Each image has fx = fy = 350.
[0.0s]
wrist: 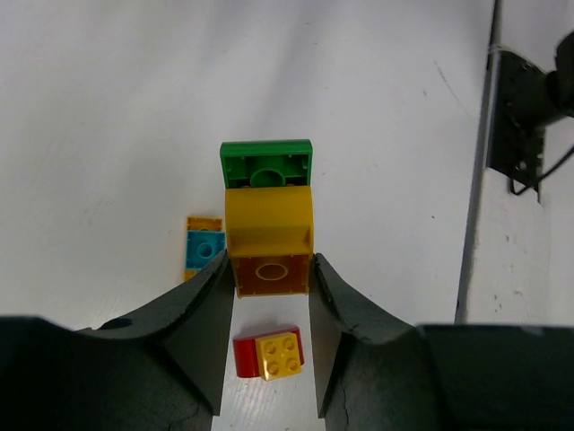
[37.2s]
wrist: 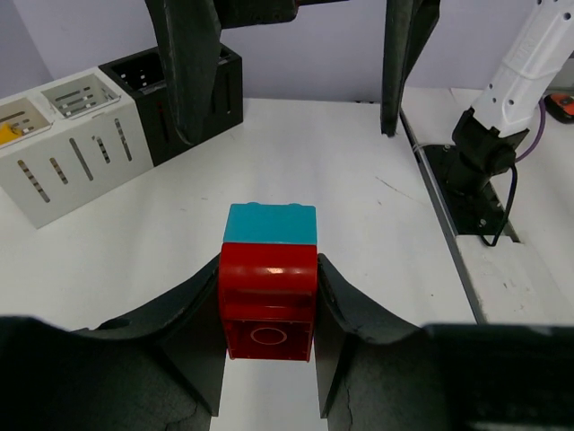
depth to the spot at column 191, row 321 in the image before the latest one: 8.0 cm
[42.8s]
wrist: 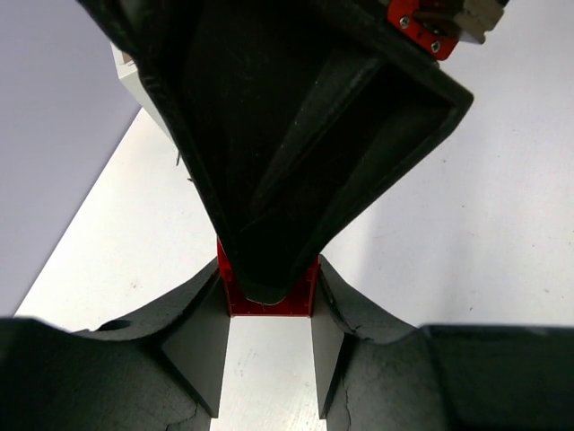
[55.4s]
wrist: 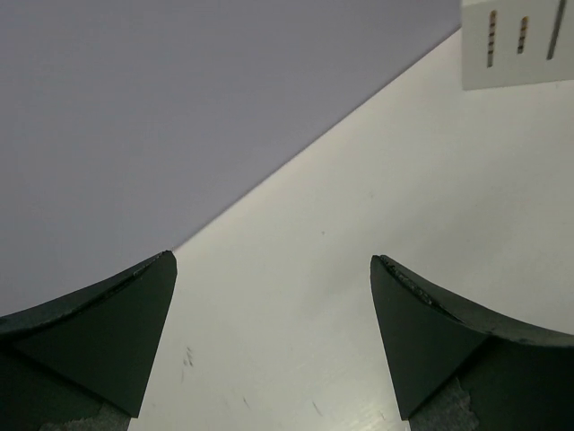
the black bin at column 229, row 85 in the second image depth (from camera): 57.7 cm
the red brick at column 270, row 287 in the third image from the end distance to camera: 11.1 cm
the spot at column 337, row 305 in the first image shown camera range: 8.9 cm
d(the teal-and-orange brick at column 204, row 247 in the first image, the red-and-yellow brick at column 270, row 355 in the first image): 10.1 cm
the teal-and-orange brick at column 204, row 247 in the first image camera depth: 28.4 cm
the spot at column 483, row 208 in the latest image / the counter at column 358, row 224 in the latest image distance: 14.5 cm
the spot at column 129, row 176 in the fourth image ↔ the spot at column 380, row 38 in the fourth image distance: 39.6 cm
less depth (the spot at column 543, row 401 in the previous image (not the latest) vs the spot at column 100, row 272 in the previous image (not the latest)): the spot at column 543, row 401 in the previous image (not the latest)
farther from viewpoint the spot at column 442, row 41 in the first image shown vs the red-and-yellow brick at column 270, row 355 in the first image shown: the spot at column 442, row 41 in the first image shown
